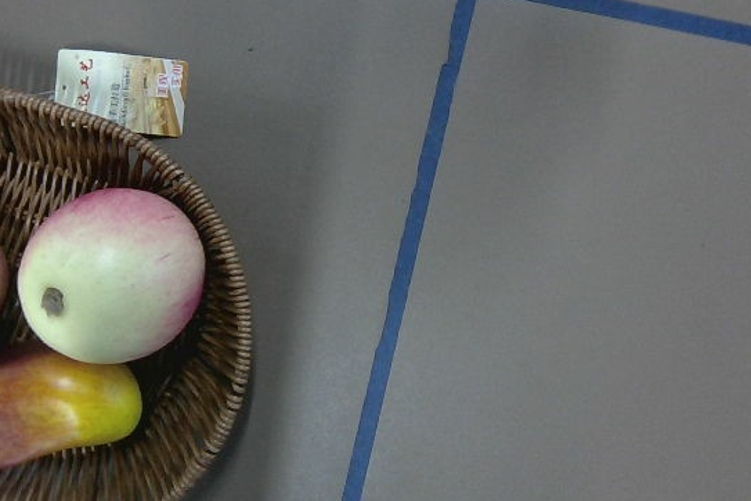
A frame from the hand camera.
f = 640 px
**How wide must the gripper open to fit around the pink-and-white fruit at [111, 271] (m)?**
0.082 metres

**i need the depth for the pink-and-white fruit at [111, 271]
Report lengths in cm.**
27.3 centimetres

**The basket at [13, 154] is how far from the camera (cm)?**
35.6 centimetres

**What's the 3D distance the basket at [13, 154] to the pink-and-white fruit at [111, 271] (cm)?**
12.9 centimetres

